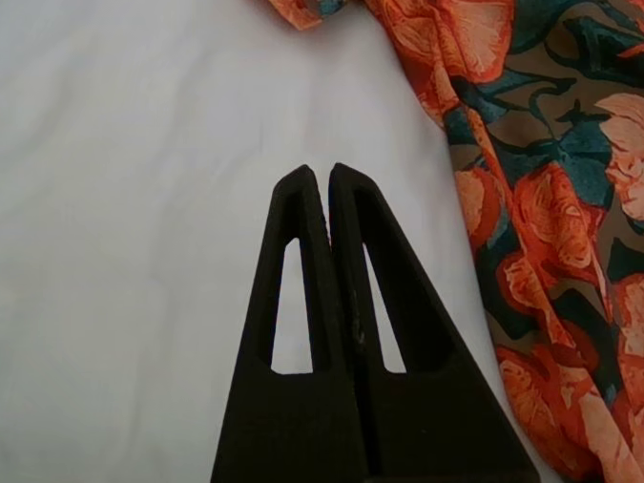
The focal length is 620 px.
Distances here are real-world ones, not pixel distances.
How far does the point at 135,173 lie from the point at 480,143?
0.529 feet

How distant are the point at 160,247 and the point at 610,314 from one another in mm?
191

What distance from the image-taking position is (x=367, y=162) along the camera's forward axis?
11.73 inches

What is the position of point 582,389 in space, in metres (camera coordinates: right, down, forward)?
(0.096, 0.055, 0.240)

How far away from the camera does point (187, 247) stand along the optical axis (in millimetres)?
282

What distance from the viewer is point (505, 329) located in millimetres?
262

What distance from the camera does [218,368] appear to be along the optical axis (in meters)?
0.266

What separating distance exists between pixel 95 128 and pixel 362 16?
15.2 centimetres

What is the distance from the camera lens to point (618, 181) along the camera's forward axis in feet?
0.967

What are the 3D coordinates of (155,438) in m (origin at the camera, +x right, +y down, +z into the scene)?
(-0.069, 0.081, 0.255)

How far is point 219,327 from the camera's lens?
0.270 metres

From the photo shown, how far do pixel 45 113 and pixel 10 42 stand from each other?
5.0cm

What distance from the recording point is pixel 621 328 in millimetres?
263

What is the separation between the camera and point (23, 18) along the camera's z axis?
320 millimetres

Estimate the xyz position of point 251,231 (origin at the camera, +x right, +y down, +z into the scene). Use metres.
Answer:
(-0.033, -0.005, 0.286)

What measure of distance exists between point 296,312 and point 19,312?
12.3 cm

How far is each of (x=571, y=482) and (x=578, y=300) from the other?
0.069 m

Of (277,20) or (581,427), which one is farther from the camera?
(277,20)

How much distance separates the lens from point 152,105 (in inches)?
12.09
